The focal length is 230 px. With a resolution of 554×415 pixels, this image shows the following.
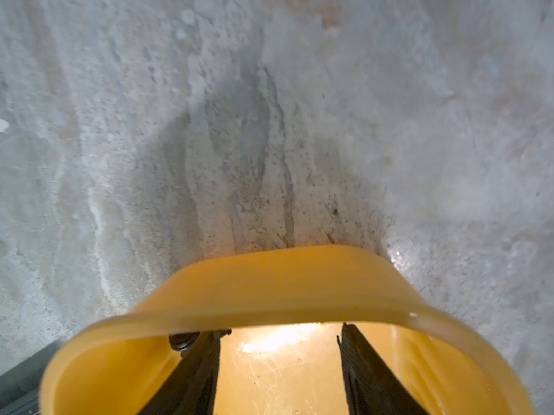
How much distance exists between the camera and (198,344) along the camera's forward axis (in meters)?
0.080

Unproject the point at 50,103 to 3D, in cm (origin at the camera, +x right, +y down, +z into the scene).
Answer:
(-12.1, -5.2, 12.5)

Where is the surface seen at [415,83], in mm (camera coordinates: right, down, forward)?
(62, -52, 102)

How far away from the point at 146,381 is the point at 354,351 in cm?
9.5

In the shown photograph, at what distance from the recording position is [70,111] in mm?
125

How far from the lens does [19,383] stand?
0.612 ft

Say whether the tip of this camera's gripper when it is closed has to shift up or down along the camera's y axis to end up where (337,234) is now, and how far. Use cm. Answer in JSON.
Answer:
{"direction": "up", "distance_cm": 3.6}

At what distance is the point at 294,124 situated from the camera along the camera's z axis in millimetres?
113

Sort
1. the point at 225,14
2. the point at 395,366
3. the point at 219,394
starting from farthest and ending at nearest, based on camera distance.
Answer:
1. the point at 219,394
2. the point at 395,366
3. the point at 225,14

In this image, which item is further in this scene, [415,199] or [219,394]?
[219,394]

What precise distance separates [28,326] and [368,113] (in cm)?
25.8

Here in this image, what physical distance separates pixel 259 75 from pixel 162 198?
80 millimetres

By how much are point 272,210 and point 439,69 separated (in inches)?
3.79

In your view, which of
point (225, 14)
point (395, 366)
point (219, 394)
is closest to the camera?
point (225, 14)

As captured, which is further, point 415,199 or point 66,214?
point 66,214

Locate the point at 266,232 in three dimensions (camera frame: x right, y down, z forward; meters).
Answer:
(-0.006, 0.013, 0.129)

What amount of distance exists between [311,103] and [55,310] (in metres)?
0.209

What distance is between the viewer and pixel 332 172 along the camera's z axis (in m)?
0.116

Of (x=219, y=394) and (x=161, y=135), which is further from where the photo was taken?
(x=219, y=394)

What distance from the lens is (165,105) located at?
0.118 meters

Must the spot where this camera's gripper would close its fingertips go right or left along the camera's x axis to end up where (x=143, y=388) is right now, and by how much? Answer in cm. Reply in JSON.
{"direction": "left", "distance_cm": 6.0}

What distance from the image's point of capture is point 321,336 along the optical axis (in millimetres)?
141

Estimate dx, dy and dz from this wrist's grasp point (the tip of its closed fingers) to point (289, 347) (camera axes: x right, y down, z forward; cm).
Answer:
(0.8, 3.2, 5.0)

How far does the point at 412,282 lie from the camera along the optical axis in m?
0.127

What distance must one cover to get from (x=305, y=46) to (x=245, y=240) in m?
0.094

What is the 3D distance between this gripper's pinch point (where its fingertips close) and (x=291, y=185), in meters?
0.066

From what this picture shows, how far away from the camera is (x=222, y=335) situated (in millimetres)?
145
